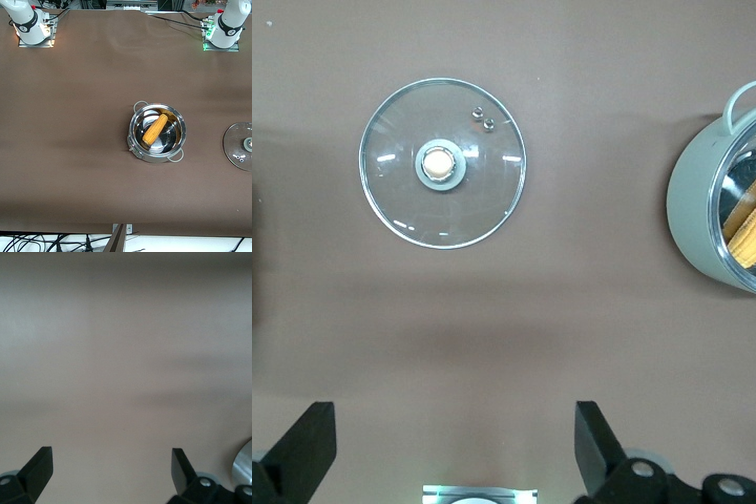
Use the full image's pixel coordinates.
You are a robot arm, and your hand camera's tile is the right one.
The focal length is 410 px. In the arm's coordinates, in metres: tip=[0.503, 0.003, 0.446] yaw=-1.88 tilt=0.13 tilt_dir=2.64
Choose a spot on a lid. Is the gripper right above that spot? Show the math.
Lid: pixel (441, 162)
Where the gripper would land: (482, 234)
Gap right in the picture ≈ -0.050 m
Gap up in the picture ≈ 0.104 m
Picture right, in the arm's axes = (cos(yaw), sin(yaw)) = (cos(-1.88), sin(-1.88)) = (-0.304, -0.953)
Picture up, in the arm's axes = (-sin(yaw), cos(yaw)) = (0.953, -0.304)
Move = gap right × picture right + gap up × picture up = -0.050 × (-0.304, -0.953) + 0.104 × (0.953, -0.304) = (0.114, 0.016) m
New position = tip + move = (0.503, 0.003) + (0.114, 0.016) = (0.617, 0.019) m
Length of the move = √(0.114² + 0.016²) = 0.115 m
Lined up (within 0.02 m)? 0.115 ≥ 0.02, so no
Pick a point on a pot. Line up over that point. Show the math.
Pot: pixel (700, 210)
Where the gripper would land: (482, 234)
Gap right in the picture ≈ 0.265 m
Gap up in the picture ≈ 0.041 m
Picture right, in the arm's axes = (cos(yaw), sin(yaw)) = (cos(-1.88), sin(-1.88)) = (-0.304, -0.953)
Picture up, in the arm's axes = (-sin(yaw), cos(yaw)) = (0.953, -0.304)
Move = gap right × picture right + gap up × picture up = 0.265 × (-0.304, -0.953) + 0.041 × (0.953, -0.304) = (-0.041, -0.265) m
New position = tip + move = (0.503, 0.003) + (-0.041, -0.265) = (0.462, -0.262) m
Length of the move = √((-0.041)² + (-0.265)²) = 0.268 m
Lined up to begin with (within 0.02 m)? 0.268 ≥ 0.02, so no
